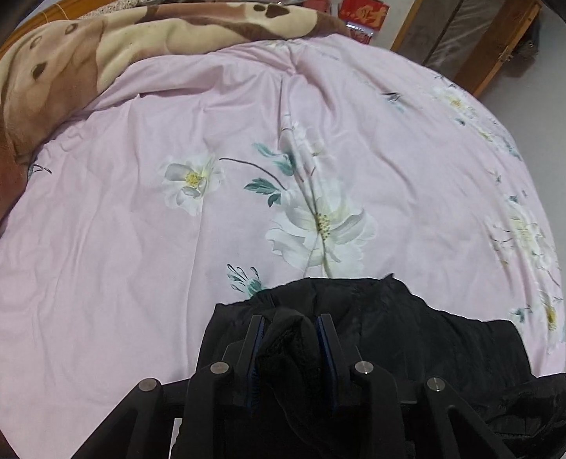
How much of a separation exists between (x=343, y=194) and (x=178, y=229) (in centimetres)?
21.3

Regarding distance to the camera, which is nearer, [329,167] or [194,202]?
[194,202]

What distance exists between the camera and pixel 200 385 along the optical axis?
59 millimetres

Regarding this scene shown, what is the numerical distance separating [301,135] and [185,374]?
0.349 meters

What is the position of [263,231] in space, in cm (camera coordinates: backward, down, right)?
(-27.4, 0.3, -2.2)

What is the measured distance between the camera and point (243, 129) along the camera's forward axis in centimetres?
33.9

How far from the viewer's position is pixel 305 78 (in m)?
0.448

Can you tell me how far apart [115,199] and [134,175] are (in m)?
0.042

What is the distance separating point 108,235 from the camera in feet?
0.821

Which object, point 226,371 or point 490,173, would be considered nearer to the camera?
point 226,371

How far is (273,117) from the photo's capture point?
0.362 meters

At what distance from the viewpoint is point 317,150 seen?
0.340 m

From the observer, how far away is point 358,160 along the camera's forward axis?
34.9 cm

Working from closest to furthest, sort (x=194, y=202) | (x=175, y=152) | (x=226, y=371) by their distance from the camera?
(x=226, y=371) < (x=194, y=202) < (x=175, y=152)

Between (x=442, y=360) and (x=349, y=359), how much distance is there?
12.8 centimetres

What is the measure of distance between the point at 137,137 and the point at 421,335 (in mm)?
435

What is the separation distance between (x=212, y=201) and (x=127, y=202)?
0.127 metres

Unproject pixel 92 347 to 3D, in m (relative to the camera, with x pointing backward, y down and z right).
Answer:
(-0.186, 0.125, -0.221)

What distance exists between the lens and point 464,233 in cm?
32.1

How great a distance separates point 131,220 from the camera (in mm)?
262

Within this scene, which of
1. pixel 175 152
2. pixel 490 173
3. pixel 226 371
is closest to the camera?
pixel 226 371

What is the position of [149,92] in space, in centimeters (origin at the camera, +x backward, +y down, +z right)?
(-37.3, -28.5, -26.7)

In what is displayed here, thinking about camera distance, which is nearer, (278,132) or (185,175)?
(185,175)
